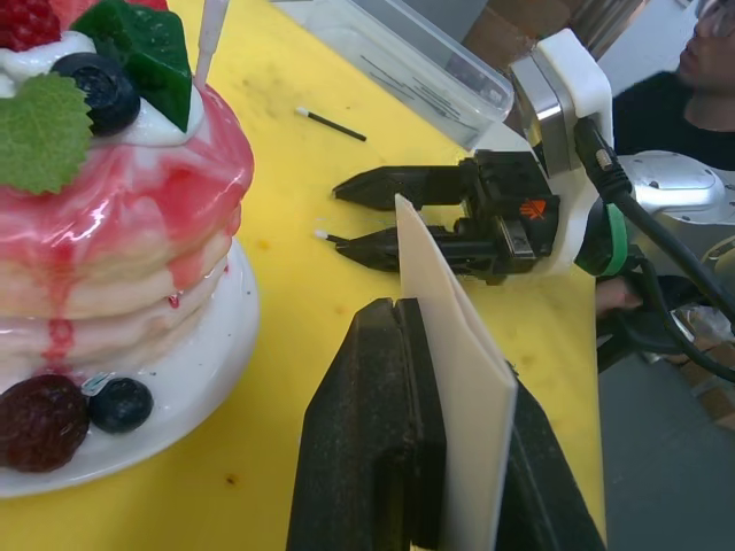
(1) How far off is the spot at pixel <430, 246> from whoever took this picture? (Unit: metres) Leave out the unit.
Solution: 0.068
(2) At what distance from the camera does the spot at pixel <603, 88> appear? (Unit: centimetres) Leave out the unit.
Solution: 14.9
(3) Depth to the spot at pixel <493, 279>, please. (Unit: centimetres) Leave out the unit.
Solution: 21.0
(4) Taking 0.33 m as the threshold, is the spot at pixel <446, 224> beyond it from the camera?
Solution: no
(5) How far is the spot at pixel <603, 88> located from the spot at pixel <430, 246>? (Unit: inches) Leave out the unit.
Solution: 4.8
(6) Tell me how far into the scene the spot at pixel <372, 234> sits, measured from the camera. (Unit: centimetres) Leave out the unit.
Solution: 21.3
